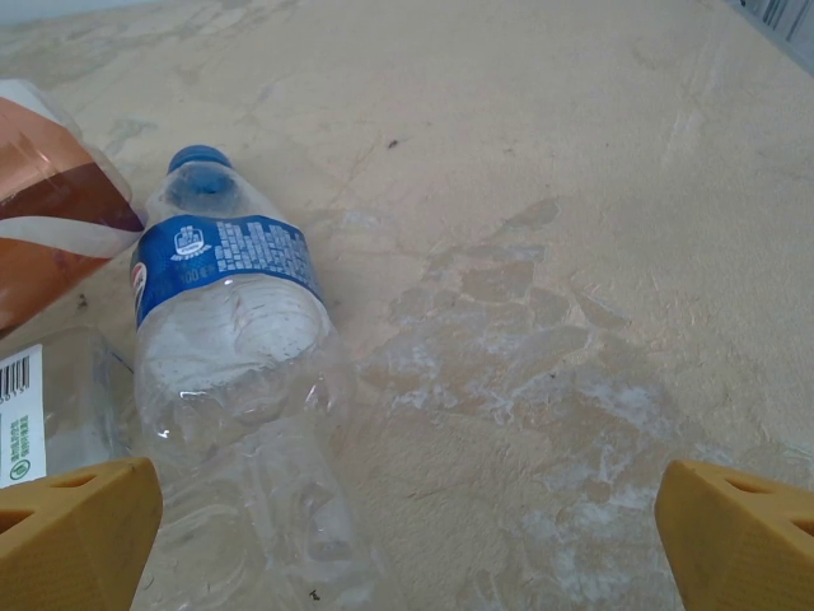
Input: What's the horizontal direction, as seen in this image, that the blue label located at (185, 253) should be moved to line up with the gripper?
A. right
B. left
Output: A
Input: When the blue label located at (185, 253) is moved to the blue cap located at (199, 152), is the motion up or down in the image?
A. up
B. down
Output: A
Input: Moving the gripper left: does that take it toward the blue cap located at (199, 152)?
A. Yes
B. No
Output: A
